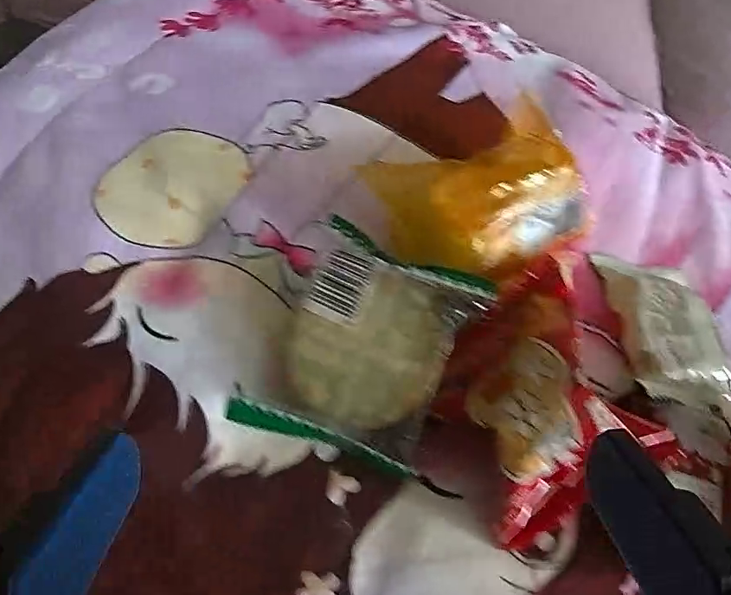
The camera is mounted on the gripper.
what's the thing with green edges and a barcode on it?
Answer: It's a clear packet with a pale round item inside, probably a cracker or similar snack.
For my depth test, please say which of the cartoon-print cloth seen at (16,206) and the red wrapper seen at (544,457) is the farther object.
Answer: The cartoon-print cloth.
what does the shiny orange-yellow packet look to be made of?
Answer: thin plastic film
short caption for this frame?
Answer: Snack packets on cartoon-print fabric
